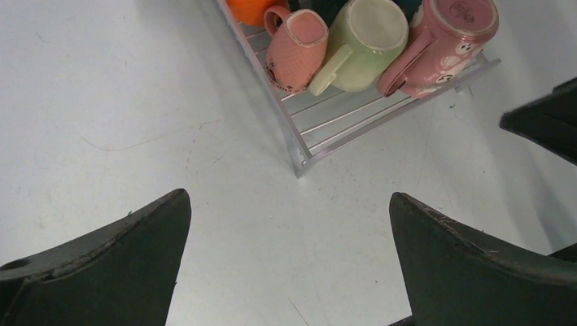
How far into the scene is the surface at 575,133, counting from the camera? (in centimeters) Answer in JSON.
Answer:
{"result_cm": 25.2}
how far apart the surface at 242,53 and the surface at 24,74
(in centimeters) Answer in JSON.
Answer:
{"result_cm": 26.8}
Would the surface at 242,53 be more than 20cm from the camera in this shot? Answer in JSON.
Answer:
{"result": true}
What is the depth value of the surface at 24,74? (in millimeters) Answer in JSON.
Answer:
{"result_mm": 421}
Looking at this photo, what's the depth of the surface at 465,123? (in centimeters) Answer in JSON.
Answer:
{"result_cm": 53.0}
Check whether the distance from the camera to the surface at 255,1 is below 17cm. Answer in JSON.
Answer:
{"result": false}
